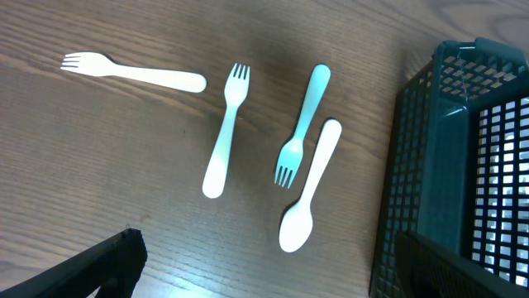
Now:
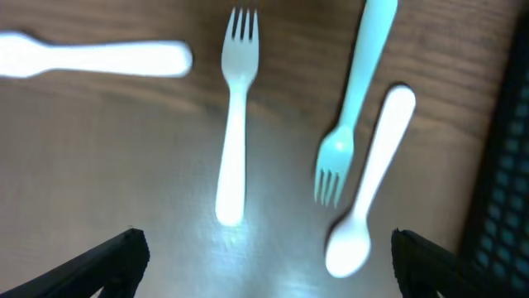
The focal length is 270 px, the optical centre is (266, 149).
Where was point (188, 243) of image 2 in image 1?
[176, 211]
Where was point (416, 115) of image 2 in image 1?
[342, 138]
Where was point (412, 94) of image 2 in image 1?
[340, 125]
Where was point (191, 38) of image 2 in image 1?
[206, 74]
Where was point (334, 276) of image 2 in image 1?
[285, 250]
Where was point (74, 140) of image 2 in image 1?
[111, 123]
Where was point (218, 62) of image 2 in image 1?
[222, 89]
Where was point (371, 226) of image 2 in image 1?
[313, 213]
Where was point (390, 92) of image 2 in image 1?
[326, 122]
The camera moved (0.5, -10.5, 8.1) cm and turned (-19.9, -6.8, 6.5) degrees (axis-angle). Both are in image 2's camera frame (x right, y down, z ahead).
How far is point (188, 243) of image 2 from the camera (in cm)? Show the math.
Same point in image 1: (176, 211)
Lens distortion: small
With the camera's turn undone = (176, 211) rotated by (19.9, 6.8, -6.5) degrees = (214, 123)
Parallax in y = 123 − 243 = -120 px
Pixels from centre = 123 − 149 = -26 px
Depth = (focal length × move down − pixels from centre × move ahead) ÷ parallax = (270 × (-10.5) − (-26) × 8.1) ÷ (-120) = (-2835 − (-210.6)) ÷ (-120) = -2624.4 ÷ (-120) = 21.9 cm
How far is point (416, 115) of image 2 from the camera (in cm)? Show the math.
Same point in image 1: (342, 138)
Lens distortion: small
With the camera's turn undone = (342, 138) rotated by (19.9, 6.8, -6.5) degrees = (379, 24)
Parallax in y = 24 − 115 = -91 px
Pixels from centre = 24 − 149 = -125 px
Depth = (focal length × move down − pixels from centre × move ahead) ÷ parallax = (270 × (-10.5) − (-125) × 8.1) ÷ (-91) = (-2835 − (-1012.5)) ÷ (-91) = -1822.5 ÷ (-91) = 20.0 cm
